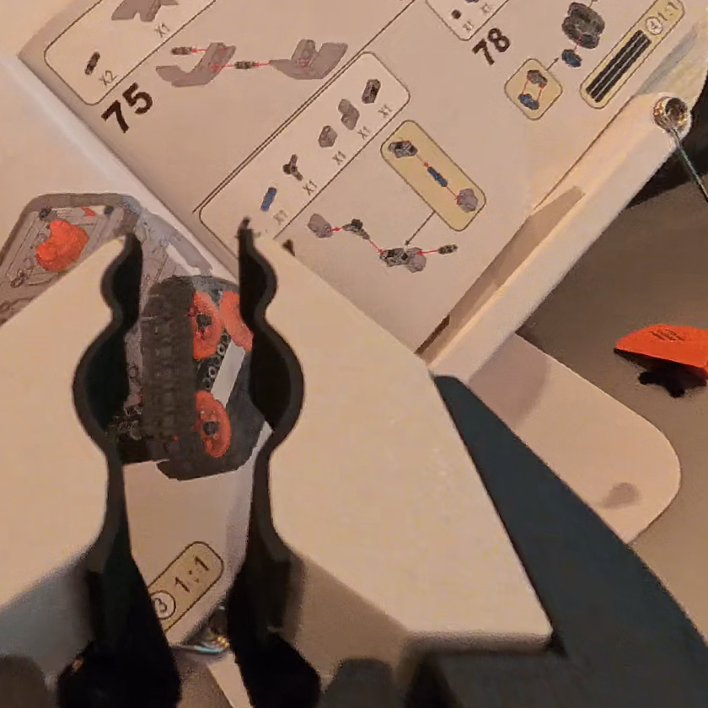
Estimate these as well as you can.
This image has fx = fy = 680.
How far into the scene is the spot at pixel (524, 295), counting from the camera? 19.0 cm
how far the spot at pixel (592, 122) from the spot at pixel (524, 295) 6.6 cm
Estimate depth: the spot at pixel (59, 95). 15.2 cm
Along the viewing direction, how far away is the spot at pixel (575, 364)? 38.2 cm
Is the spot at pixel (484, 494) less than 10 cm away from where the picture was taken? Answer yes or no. yes
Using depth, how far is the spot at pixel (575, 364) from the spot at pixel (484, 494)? 31.2 cm
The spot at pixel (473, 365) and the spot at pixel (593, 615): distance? 11.1 cm
